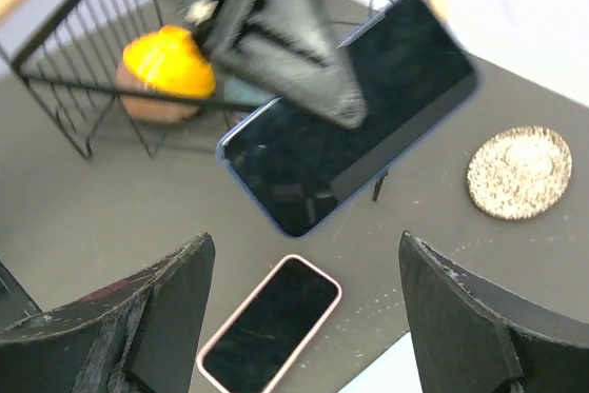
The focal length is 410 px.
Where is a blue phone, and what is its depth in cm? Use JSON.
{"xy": [301, 164], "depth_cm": 22.5}
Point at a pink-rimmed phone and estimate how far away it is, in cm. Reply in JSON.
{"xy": [248, 356], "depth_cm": 39.6}
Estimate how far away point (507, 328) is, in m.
0.071
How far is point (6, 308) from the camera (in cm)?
42.4
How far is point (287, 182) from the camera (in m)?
0.225
